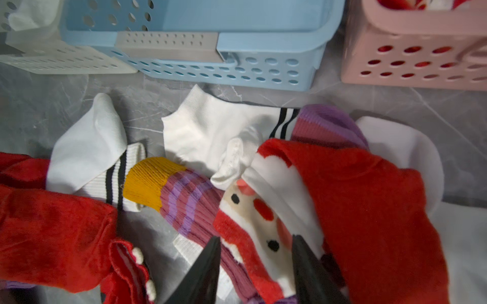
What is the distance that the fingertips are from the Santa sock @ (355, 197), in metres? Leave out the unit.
0.068
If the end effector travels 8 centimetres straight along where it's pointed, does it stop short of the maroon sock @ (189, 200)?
no
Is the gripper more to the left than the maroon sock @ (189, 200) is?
no
